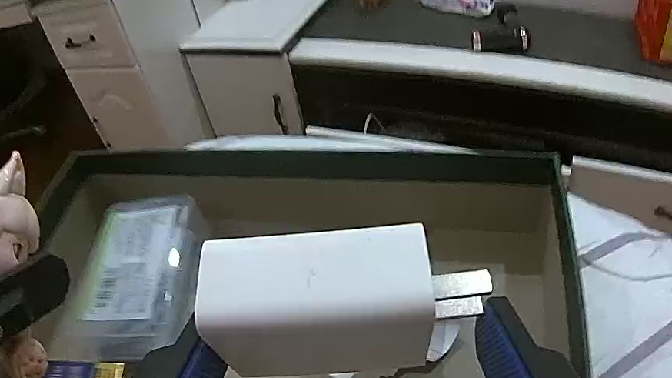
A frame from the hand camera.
In the real world, the longest dimension of the white charger block located at column 345, row 299 is about 2 inches.
